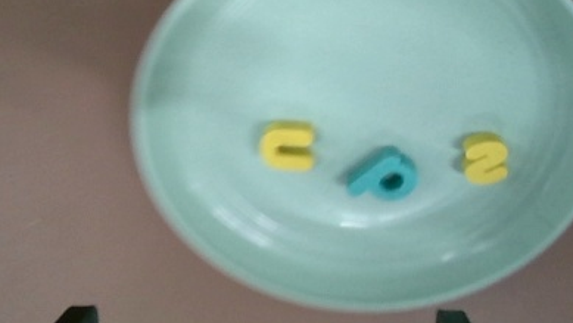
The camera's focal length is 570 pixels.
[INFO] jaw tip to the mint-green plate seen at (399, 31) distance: 5.0 in
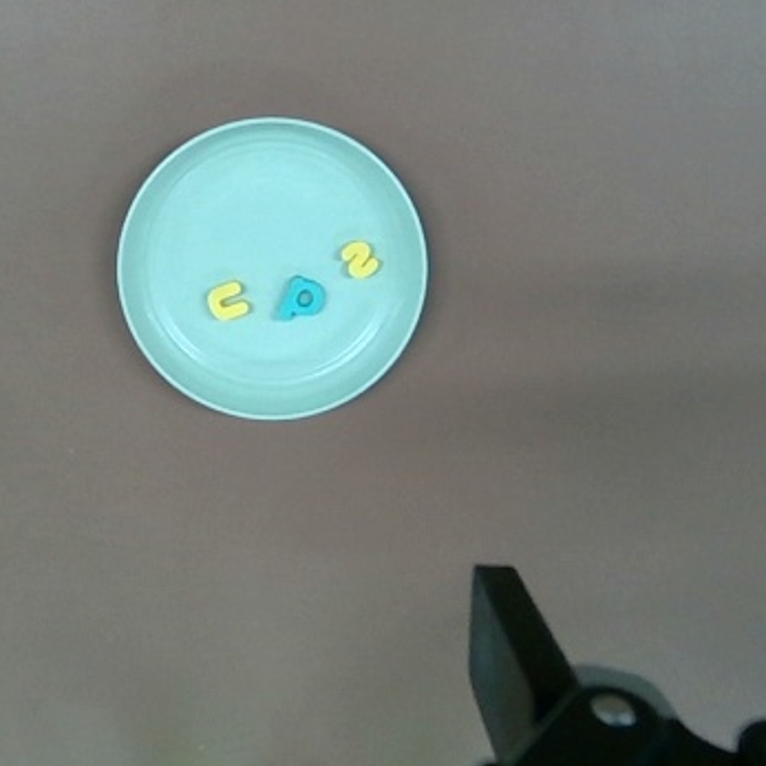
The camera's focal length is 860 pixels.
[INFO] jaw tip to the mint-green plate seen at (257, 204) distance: 16.1 in
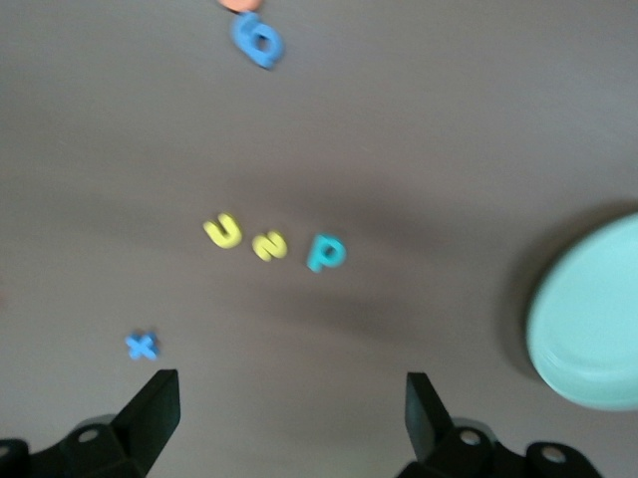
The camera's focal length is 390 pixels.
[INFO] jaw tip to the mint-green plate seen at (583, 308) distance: 12.3 in
